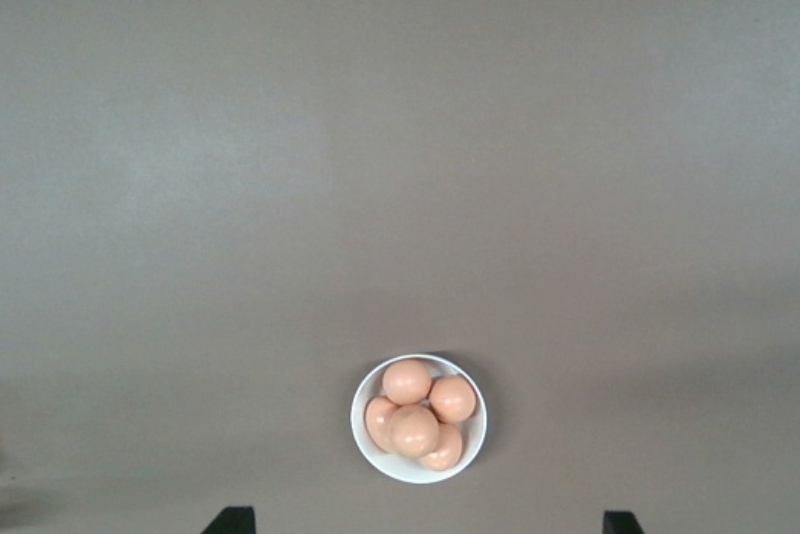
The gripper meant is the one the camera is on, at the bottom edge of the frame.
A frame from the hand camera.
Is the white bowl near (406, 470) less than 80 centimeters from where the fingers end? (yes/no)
Yes.
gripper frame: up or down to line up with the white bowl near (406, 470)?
Down.
